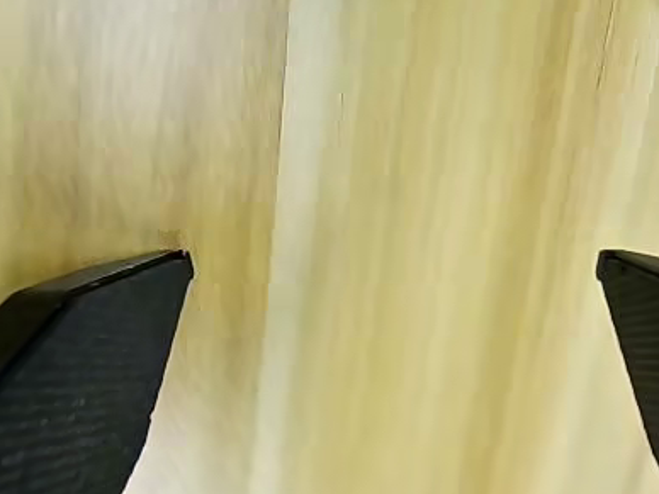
Measured in 3D, the distance from the surface at [656, 34] to the surface at [399, 386] is one hundred sixty-four millimetres.
Seen from the camera, the surface at [0, 316] lies at a depth of sixty-eight millimetres.
When the surface at [399, 386] and the surface at [656, 34] are compared by camera distance, the farther is the surface at [656, 34].
In this image, the surface at [478, 481] is behind the surface at [255, 408] by roughly sixty-five millimetres.
The surface at [272, 94] sits one hundred nine millimetres from the camera.
The camera is separated from the surface at [435, 41] by one hundred twenty-eight millimetres.
